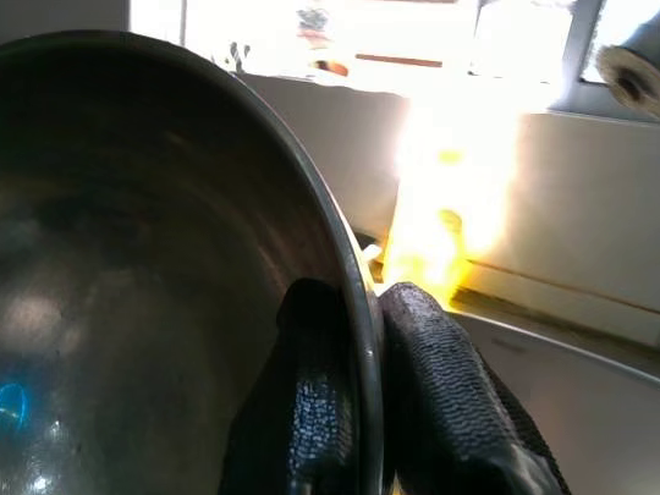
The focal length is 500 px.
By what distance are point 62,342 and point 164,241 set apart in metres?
0.04

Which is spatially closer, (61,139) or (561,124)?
(61,139)

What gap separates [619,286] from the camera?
1.529ft

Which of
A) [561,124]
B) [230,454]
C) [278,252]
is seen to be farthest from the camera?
[561,124]

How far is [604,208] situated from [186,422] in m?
0.45

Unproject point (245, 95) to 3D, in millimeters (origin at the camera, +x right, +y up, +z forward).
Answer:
(-15, 26, 86)

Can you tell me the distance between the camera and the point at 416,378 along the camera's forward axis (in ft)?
0.22

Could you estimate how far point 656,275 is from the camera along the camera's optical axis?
0.45 metres

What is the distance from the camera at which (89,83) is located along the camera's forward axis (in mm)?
113

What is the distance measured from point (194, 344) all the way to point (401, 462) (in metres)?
0.08

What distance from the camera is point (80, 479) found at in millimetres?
128

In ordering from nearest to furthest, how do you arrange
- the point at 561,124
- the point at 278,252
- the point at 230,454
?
1. the point at 230,454
2. the point at 278,252
3. the point at 561,124

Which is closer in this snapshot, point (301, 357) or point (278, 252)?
point (301, 357)

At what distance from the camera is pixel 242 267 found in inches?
4.87

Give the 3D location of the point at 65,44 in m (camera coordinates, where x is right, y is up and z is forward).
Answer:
(-0.055, 0.042, 0.103)

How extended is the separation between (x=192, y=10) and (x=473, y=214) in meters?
0.52

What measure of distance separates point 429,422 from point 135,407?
3.80 inches

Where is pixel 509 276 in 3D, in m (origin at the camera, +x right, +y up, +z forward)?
(0.184, -0.030, 0.516)

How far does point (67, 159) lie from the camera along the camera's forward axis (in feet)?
0.44

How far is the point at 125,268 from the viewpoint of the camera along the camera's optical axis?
0.454 ft

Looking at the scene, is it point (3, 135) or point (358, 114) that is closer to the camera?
point (3, 135)

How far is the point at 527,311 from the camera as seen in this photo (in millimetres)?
506

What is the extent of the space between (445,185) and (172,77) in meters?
0.45
